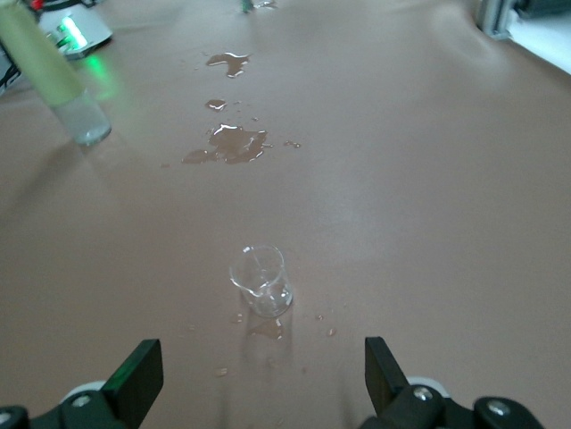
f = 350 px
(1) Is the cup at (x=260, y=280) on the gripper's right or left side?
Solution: left
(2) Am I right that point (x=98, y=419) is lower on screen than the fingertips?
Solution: yes
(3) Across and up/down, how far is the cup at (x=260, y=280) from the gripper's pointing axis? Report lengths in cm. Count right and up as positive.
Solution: (-1.7, -3.5)
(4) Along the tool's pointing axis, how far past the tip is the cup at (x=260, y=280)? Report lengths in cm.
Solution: 21.0
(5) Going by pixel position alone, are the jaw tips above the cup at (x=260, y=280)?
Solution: no
